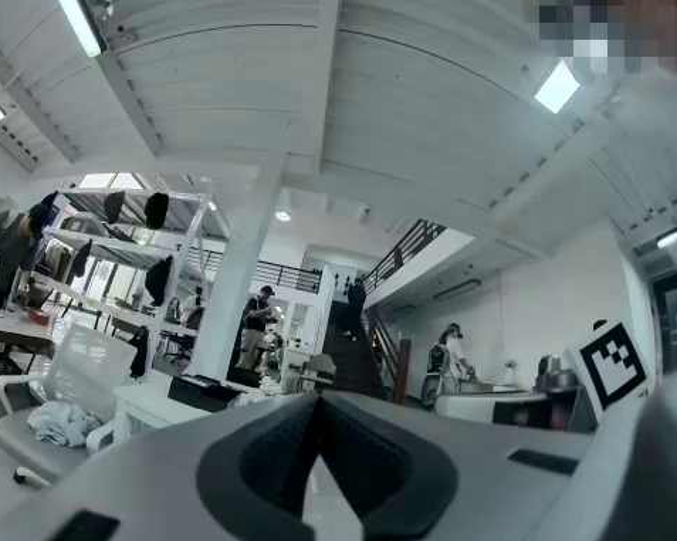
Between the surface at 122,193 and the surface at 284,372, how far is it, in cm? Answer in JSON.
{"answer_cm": 308.7}
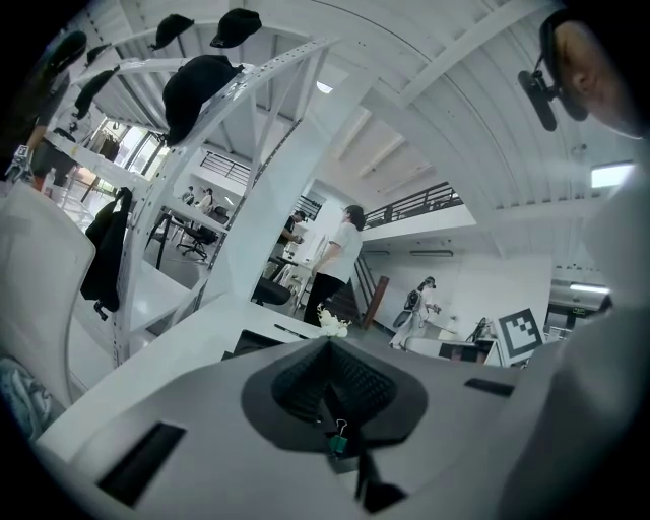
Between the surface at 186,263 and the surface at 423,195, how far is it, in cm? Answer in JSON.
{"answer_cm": 557.5}
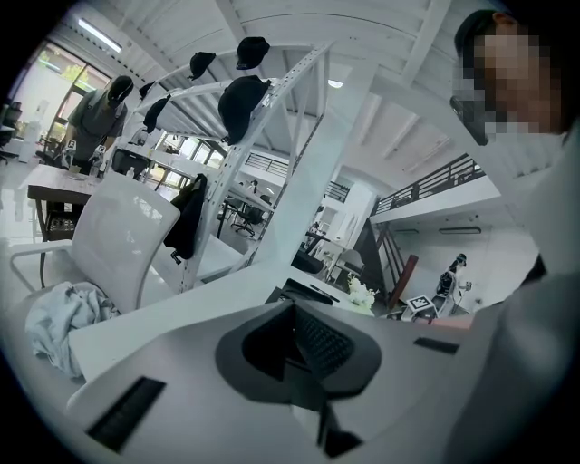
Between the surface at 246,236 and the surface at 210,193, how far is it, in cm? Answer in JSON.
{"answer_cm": 297.4}
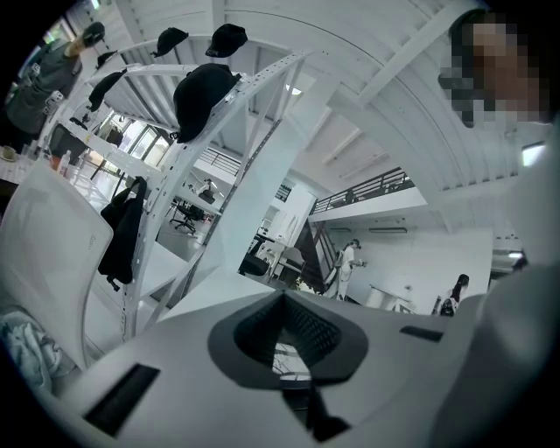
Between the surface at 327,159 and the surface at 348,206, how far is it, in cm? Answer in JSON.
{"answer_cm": 281.1}
